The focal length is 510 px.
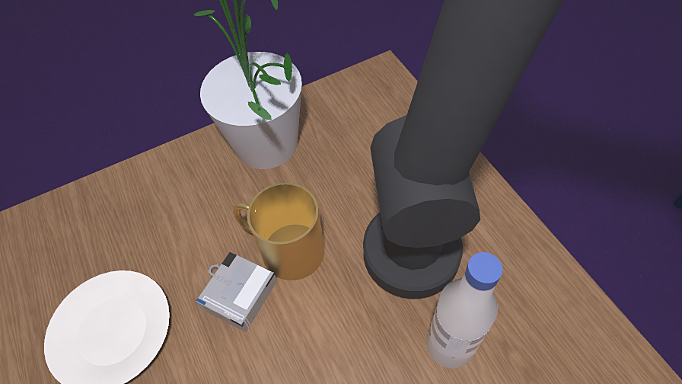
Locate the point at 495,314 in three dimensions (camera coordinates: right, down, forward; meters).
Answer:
(0.156, 0.124, 0.516)

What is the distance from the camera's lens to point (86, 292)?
69.2cm

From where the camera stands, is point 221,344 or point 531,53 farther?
point 221,344

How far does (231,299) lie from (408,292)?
0.755 ft

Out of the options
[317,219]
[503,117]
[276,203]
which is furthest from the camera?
[503,117]

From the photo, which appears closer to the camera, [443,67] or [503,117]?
[443,67]

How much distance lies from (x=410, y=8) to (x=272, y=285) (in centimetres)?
164.2

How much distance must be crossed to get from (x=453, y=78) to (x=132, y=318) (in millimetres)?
529

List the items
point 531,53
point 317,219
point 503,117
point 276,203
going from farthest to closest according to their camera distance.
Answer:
1. point 503,117
2. point 276,203
3. point 317,219
4. point 531,53

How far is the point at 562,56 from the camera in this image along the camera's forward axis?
1850 mm

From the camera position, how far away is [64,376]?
631mm

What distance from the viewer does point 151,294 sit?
0.687 m

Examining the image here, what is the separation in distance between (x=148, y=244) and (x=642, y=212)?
4.529ft

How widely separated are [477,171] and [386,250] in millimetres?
217

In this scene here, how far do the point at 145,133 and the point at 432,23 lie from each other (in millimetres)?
1149

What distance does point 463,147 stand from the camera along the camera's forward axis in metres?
0.453

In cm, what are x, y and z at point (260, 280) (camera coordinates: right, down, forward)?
(-10.6, 11.7, 67.2)

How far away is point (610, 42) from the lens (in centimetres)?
188.0

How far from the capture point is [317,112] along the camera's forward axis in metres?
0.869

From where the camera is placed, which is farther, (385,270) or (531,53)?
(385,270)

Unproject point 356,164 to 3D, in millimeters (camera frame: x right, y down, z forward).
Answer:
(25, -44, 806)

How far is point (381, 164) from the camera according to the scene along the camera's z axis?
54.8cm

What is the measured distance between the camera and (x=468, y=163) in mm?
483
